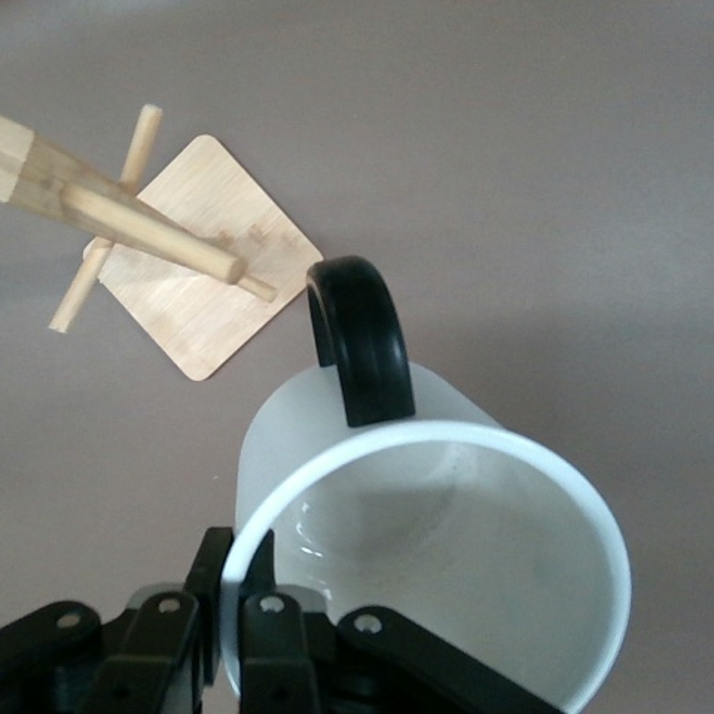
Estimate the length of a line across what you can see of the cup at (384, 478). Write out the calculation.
True size ≈ 8.5 cm
Endpoints: (239, 470), (597, 492)
Size in the image = √((597 − 239)² + (492 − 470)²) = 359 px
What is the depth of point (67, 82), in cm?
51.7
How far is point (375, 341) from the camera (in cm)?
12.2
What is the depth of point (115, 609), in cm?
55.3
